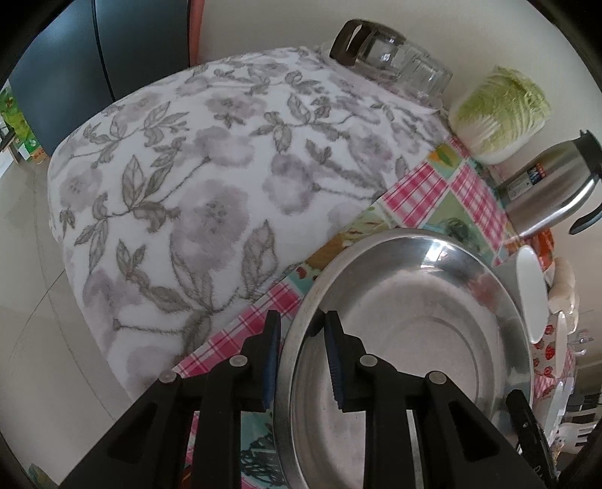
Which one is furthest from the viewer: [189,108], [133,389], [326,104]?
[326,104]

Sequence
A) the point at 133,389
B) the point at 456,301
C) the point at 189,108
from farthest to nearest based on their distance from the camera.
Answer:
the point at 189,108 → the point at 456,301 → the point at 133,389

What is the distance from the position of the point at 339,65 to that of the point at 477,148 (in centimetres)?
27.7

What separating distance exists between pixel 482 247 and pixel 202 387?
32.4 cm

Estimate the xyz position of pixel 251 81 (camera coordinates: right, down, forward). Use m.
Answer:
(-0.066, -0.239, 0.239)

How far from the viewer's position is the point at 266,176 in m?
0.190

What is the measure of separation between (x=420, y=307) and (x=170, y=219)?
0.667ft

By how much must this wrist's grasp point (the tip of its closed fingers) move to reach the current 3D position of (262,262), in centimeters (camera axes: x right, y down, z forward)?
(-2.7, -3.2, 3.4)

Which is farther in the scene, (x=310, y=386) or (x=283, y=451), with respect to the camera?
(x=310, y=386)

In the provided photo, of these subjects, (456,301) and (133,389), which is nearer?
(133,389)

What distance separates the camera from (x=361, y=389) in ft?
0.222

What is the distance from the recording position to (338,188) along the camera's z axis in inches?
7.97

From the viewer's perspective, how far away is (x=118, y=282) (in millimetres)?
133

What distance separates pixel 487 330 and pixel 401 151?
0.227 m

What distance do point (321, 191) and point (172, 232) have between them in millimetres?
129

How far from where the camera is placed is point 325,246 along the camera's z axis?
180 mm

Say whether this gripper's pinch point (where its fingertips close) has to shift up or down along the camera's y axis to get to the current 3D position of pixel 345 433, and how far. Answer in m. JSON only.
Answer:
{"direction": "down", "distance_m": 0.075}

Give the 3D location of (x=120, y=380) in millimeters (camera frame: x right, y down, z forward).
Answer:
(-129, 88, 111)

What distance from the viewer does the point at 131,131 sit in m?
0.176

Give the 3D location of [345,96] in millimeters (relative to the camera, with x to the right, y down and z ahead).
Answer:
(65, -231, 267)

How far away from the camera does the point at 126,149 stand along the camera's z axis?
168 millimetres

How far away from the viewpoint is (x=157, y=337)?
0.425 ft

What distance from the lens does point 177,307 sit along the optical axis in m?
0.140

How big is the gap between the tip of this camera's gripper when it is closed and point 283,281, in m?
0.040

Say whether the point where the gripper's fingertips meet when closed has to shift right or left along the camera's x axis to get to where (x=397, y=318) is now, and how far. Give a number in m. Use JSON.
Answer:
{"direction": "right", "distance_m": 0.068}

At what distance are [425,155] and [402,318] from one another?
0.776 ft

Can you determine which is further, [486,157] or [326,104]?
[486,157]
